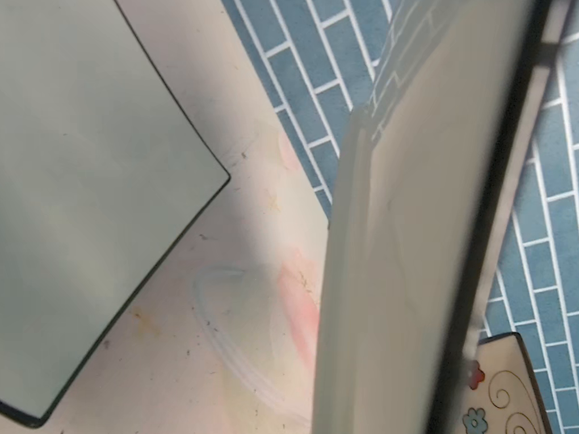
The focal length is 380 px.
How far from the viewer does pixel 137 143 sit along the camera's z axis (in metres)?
0.29

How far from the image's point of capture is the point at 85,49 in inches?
10.90

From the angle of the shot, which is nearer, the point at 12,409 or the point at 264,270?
the point at 12,409

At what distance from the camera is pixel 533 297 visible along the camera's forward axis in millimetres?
578

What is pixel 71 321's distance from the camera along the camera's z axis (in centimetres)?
21.6

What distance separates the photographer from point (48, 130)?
0.24 m

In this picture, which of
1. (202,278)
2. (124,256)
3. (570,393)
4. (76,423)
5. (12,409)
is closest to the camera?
(12,409)

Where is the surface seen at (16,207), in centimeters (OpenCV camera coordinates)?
(-13.5, -0.4, 21.1)

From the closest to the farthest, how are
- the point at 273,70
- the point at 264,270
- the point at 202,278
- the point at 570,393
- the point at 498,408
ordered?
the point at 202,278
the point at 264,270
the point at 498,408
the point at 273,70
the point at 570,393

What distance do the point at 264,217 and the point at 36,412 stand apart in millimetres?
257

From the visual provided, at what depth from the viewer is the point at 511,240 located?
0.54 metres

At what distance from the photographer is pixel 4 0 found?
23.9 cm

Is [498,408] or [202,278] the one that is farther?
[498,408]

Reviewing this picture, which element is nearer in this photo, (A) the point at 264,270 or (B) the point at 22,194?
(B) the point at 22,194

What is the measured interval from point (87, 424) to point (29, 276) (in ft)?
0.25

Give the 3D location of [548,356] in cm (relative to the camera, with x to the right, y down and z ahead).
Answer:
(47.2, 23.8, 63.0)

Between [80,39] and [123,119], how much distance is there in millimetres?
52

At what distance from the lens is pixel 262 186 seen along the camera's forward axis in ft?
1.41

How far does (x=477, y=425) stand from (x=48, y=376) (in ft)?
1.51

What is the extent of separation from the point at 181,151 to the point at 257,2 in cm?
25.0

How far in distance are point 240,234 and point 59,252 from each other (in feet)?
0.54

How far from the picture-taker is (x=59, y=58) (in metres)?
0.26

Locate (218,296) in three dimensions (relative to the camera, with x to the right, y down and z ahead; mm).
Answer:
(-55, 62, 320)
